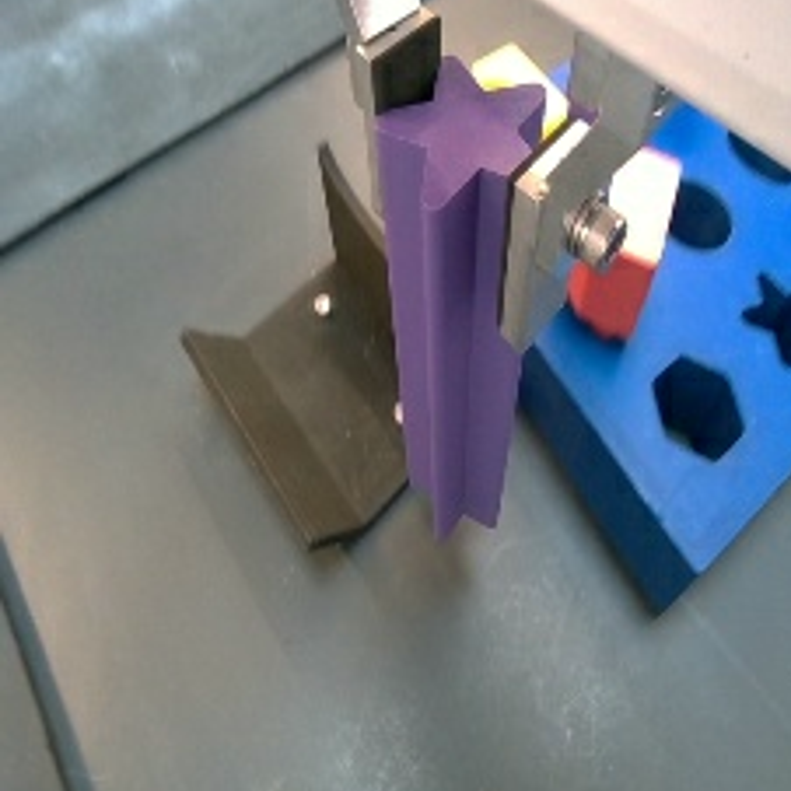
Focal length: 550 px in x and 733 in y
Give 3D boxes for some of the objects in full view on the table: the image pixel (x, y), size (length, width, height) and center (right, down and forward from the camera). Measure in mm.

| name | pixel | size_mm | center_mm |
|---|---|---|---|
| black metal bracket | [313, 390] | [116, 105, 56] | [-36, -18, 295] |

